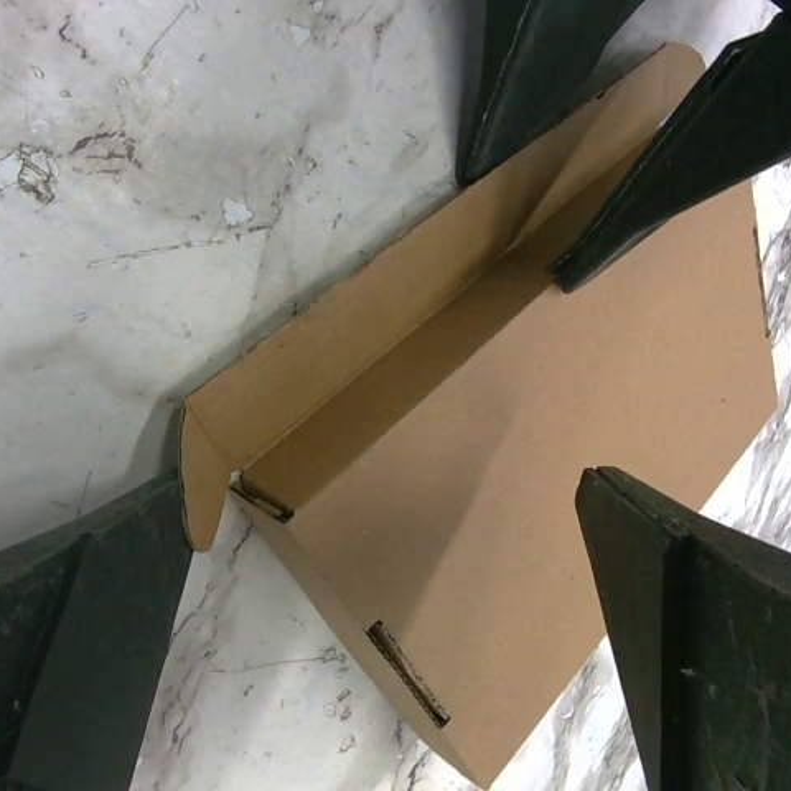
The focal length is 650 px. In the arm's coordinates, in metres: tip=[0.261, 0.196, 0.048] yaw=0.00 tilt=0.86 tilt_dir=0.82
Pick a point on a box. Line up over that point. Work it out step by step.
Box: at (406, 437)
Where the gripper would land: (381, 474)
Error right in the image ≈ 0.008 m
Error up in the image ≈ 0.008 m
Image right, in the arm's axes = (cos(yaw), sin(yaw)) = (cos(0.00), sin(0.00)) = (1.000, 0.000)
Image up, in the arm's axes = (-sin(yaw), cos(yaw)) = (0.000, 1.000)
Move = error right · image right + error up · image up = 0.008 · (1.000, 0.000) + 0.008 · (0.000, 1.000) = (0.008, 0.008) m
Goal = tip + move = (0.261, 0.196) + (0.008, 0.008) = (0.269, 0.204) m
Distance to move = √(0.008² + 0.008²) = 0.011 m
Lined up to begin with (within 0.02 m)? 0.011 < 0.02, so yes
